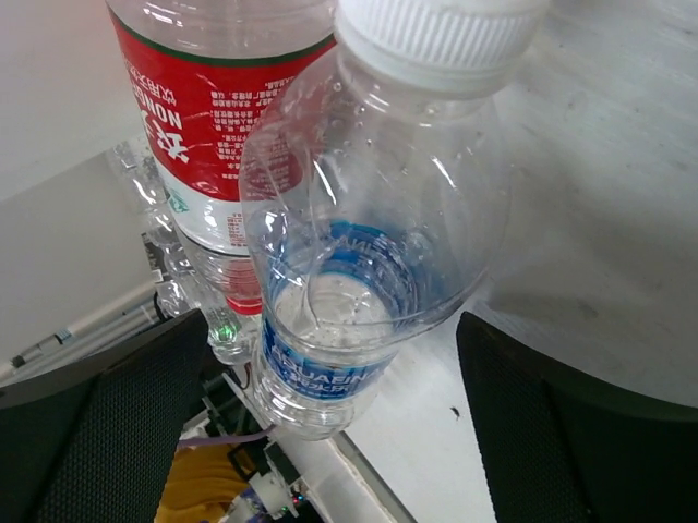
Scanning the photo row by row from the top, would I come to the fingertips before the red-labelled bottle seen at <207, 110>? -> no
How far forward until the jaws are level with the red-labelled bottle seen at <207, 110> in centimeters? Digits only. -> 2.2
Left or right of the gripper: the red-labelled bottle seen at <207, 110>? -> left
